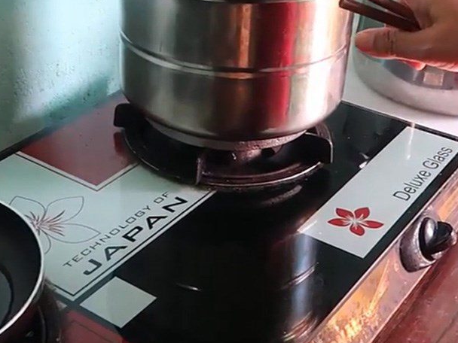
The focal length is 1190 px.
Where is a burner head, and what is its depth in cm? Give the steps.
Position in the image: (224, 161)
Opposite edges: (126, 144), (330, 162)
Span in the image = sqrt((330 - 126)^2 + (162 - 144)^2) = 205 px
Real span: about 20.3 cm
Depth = focal length * real span / span in the image = 1190 * 20.3 / 205 = 117.8 cm
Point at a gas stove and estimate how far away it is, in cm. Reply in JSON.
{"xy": [229, 253], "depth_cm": 107.3}
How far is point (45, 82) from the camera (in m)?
1.261
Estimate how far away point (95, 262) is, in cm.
103.9
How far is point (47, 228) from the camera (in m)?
1.079
